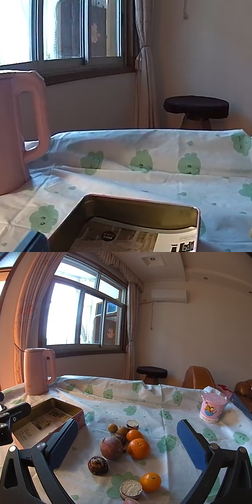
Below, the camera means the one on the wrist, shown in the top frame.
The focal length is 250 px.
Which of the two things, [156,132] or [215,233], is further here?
[156,132]

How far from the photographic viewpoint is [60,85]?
1.591 m

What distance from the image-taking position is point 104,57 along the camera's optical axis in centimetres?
216.0

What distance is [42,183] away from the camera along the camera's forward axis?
17.33 inches

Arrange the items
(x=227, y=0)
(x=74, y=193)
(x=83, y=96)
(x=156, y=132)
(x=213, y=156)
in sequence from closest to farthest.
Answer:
1. (x=74, y=193)
2. (x=213, y=156)
3. (x=156, y=132)
4. (x=83, y=96)
5. (x=227, y=0)

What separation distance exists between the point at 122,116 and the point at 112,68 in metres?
0.472

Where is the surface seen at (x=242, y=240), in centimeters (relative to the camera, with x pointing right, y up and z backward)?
(14.6, -14.2, -26.7)

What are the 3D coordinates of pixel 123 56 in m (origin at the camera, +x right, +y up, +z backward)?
(-0.033, 0.679, -2.393)

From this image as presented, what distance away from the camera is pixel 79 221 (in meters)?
0.299

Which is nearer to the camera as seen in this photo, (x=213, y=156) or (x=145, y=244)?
(x=145, y=244)

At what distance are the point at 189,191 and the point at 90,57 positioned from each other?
1750mm

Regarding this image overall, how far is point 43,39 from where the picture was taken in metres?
1.485

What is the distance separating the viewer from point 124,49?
7.791 feet

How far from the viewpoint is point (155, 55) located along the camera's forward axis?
8.727 ft

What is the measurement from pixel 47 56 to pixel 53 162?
1.288 m

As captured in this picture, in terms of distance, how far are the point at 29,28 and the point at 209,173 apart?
55.89 inches

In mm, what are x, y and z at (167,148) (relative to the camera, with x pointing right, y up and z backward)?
(81, -45, -484)

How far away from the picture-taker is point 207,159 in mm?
462

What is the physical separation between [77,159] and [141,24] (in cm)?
209.6

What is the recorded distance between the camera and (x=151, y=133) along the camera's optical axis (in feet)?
1.703

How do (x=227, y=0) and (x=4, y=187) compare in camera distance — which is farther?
(x=227, y=0)

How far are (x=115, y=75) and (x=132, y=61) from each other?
0.364m

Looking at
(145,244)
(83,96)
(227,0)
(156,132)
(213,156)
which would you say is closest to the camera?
(145,244)
